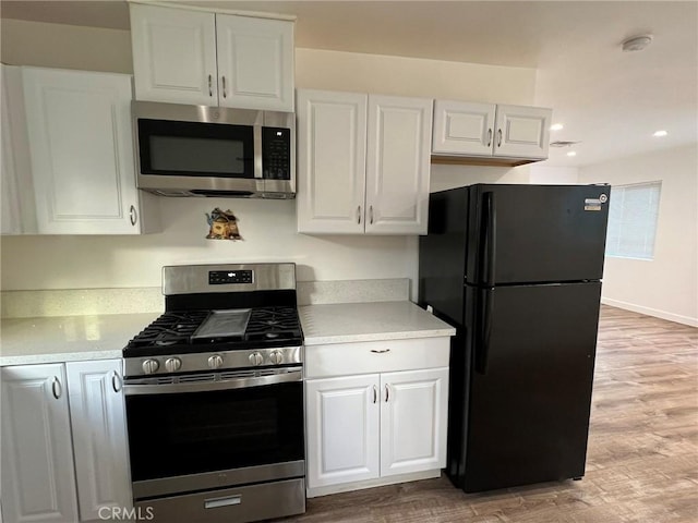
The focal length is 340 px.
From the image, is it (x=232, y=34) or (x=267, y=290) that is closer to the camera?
(x=232, y=34)

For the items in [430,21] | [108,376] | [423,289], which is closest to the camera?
[108,376]

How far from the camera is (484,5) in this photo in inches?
66.4

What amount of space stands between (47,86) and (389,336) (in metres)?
2.03

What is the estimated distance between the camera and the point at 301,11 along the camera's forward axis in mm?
1744

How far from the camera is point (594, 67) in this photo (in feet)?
7.67

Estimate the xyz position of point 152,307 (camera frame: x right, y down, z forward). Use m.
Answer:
(-1.20, 0.28, 2.07)

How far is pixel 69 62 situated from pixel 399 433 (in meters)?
2.73

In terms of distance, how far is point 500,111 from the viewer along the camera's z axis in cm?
202

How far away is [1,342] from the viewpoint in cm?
156

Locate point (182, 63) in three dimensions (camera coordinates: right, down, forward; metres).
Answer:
(-0.81, -0.97, 1.66)

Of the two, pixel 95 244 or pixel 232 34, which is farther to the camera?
pixel 95 244

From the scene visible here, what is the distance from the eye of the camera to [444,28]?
1.88 meters

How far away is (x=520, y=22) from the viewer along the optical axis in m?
1.82

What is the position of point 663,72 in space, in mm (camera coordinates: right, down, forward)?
(2271, -1366, 2455)

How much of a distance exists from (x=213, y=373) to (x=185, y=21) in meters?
1.68

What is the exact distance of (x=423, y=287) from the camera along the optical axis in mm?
2277

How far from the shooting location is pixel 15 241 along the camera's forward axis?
1.94 meters

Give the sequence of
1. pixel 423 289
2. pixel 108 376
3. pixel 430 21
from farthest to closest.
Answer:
pixel 423 289, pixel 430 21, pixel 108 376

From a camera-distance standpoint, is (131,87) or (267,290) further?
(267,290)

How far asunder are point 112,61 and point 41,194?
861 mm

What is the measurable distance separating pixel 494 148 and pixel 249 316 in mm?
1753

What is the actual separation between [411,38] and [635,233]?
18.9 feet
